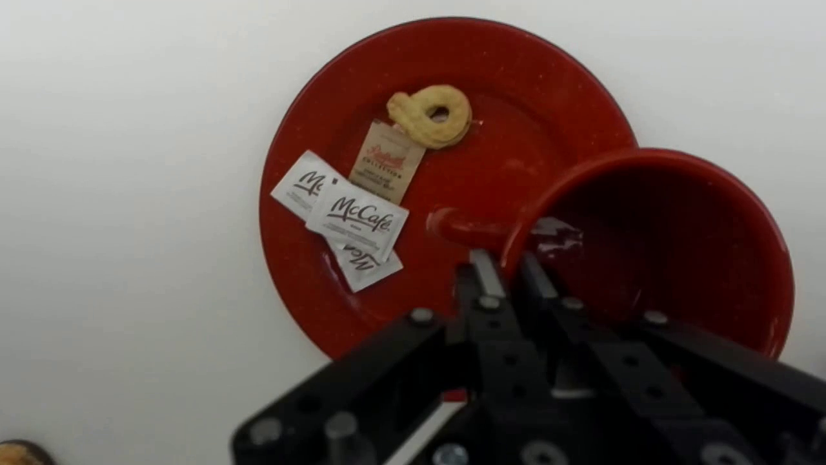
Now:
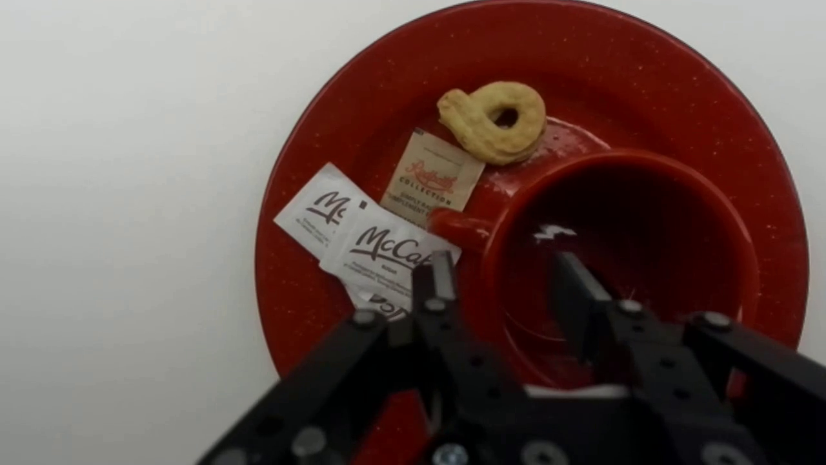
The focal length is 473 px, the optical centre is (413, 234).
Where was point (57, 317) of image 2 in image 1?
[118, 262]
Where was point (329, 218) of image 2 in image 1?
[310, 191]
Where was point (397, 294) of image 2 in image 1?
[362, 244]
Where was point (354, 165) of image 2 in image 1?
[327, 151]
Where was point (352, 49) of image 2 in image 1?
[320, 53]
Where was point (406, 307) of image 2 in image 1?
[371, 253]
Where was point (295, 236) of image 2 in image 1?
[287, 205]
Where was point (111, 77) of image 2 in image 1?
[131, 76]
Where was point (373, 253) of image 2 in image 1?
[343, 216]
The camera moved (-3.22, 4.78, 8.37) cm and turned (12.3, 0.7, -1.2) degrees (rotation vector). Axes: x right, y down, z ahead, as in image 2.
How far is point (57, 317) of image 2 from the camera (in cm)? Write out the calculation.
Same point in image 1: (118, 262)
Lens distortion: small
Corrected for the turn = (118, 262) rotated by (-12.3, -0.7, 1.2) degrees = (98, 361)
Disparity in y = 361 − 317 = 44 px
Pixels from centre = 361 − 234 = 127 px
Depth = (focal length × move down − pixels from centre × move ahead) / disparity = (473 × 4.78 − 127 × 8.37) / 44 = (2260.94 − 1062.99) / 44 = 1197.95 / 44 = 27.2 cm
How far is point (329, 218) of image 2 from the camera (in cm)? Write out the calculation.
Same point in image 1: (310, 191)
Lens distortion: small
Corrected for the turn = (310, 191) rotated by (-12.3, -0.7, 1.2) degrees = (303, 291)
Disparity in y = 291 − 218 = 73 px
Pixels from centre = 291 − 234 = 57 px
Depth = (focal length × move down − pixels from centre × move ahead) / disparity = (473 × 4.78 − 57 × 8.37) / 73 = (2260.94 − 477.09) / 73 = 1783.85 / 73 = 24.4 cm
